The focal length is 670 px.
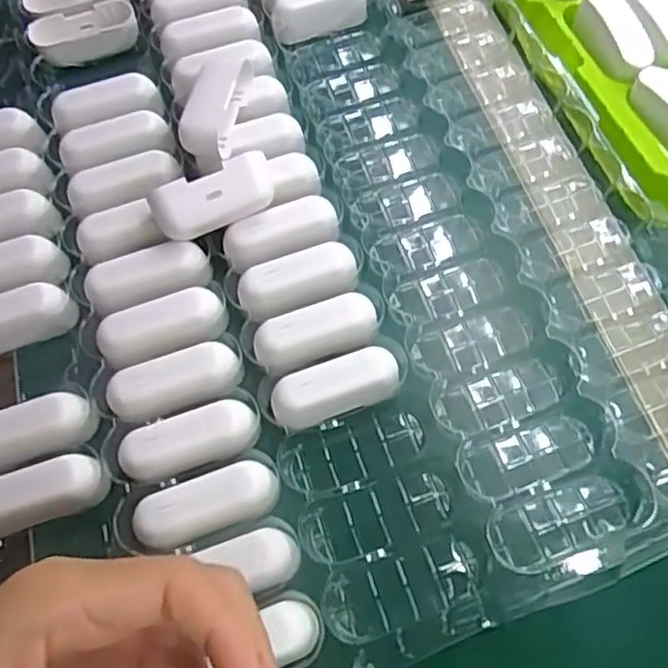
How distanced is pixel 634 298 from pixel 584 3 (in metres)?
0.20

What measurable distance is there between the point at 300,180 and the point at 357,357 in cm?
10.8

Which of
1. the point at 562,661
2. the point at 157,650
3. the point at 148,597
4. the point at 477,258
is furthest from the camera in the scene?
the point at 562,661

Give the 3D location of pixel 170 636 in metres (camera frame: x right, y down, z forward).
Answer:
(-0.057, 0.104, 0.248)

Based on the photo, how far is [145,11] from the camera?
0.42 meters

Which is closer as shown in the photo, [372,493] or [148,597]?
[148,597]

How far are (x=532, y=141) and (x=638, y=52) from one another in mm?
79

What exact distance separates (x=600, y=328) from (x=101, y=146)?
0.973 ft

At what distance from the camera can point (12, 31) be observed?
43.5cm

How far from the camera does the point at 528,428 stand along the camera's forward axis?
334 mm

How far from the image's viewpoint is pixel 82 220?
368 millimetres

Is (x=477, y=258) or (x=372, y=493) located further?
(x=477, y=258)

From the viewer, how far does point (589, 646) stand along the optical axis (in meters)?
0.44

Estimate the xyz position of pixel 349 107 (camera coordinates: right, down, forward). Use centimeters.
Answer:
(1.0, -14.3, 41.2)

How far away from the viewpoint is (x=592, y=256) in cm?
36.6

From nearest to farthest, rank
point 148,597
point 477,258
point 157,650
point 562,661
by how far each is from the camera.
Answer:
1. point 148,597
2. point 157,650
3. point 477,258
4. point 562,661

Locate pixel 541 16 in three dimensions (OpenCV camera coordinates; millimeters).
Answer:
(134, -203, 408)

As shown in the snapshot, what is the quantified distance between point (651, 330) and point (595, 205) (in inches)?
3.10

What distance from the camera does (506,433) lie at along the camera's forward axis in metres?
0.33

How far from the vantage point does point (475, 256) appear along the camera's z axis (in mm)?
371

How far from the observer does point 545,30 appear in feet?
1.33

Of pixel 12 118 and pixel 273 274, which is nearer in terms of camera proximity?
pixel 273 274

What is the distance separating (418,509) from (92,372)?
17.2 cm
